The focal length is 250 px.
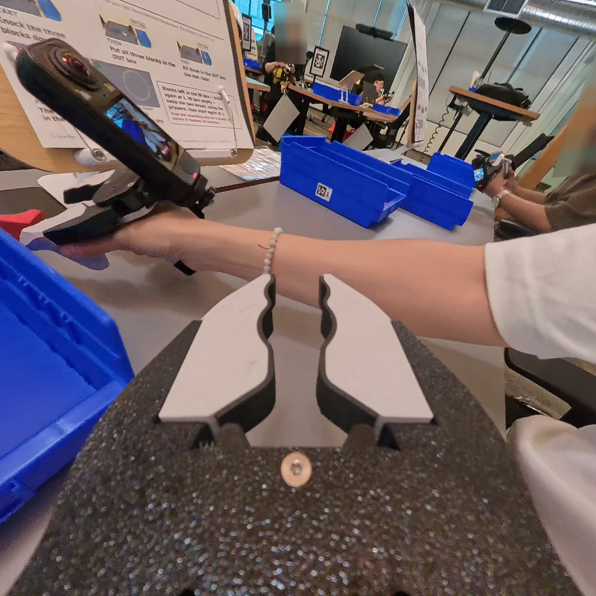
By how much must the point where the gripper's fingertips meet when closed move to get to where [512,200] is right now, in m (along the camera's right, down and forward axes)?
(0.844, -0.374, 0.841)

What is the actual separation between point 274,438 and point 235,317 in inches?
6.36

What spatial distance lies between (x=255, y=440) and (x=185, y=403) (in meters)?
0.169

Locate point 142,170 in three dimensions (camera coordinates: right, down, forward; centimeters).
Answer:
(-12.3, -10.1, 19.8)

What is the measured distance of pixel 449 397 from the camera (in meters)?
0.067

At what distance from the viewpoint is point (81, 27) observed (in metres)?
0.257

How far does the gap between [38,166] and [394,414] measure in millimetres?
378

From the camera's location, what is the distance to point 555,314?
0.196 meters

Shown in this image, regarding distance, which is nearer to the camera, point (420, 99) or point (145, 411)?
point (145, 411)

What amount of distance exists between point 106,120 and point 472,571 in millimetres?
263

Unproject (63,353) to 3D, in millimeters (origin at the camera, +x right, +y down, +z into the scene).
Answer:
(-192, 46, 205)

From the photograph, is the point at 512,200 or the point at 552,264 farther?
the point at 512,200

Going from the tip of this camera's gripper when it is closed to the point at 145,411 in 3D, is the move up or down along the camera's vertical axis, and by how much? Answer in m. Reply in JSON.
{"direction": "down", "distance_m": 0.039}

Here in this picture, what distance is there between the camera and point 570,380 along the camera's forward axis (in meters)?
0.418

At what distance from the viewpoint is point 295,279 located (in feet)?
0.790

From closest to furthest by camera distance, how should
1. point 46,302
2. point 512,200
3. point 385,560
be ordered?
point 385,560, point 46,302, point 512,200

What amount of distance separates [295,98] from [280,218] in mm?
3529

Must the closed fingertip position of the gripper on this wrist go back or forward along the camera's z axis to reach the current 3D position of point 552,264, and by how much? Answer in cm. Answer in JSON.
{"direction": "forward", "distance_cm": 5.3}

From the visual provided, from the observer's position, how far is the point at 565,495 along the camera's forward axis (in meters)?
0.229

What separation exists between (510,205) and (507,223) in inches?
2.75

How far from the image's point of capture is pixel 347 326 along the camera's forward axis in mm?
90

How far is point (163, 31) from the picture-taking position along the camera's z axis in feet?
1.031

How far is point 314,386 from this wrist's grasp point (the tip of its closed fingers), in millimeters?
153

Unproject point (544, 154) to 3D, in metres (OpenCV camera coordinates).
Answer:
(2.804, -1.627, 2.839)

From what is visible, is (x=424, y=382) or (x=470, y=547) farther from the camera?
(x=424, y=382)

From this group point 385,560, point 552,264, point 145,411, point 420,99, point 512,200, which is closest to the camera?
point 385,560

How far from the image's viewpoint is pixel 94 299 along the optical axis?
264mm
